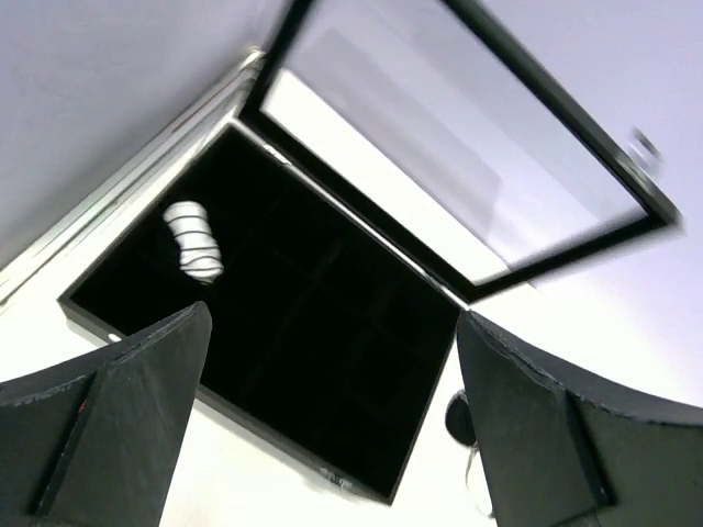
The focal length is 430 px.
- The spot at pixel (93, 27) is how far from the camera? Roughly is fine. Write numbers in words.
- thirty centimetres
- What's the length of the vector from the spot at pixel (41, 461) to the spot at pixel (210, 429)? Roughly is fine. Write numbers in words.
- thirty-nine centimetres
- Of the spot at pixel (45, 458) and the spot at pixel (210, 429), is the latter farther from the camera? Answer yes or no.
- yes
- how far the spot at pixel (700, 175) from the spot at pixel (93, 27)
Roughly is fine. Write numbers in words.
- fifty-eight centimetres
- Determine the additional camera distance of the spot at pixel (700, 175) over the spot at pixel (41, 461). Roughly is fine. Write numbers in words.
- thirty-nine centimetres
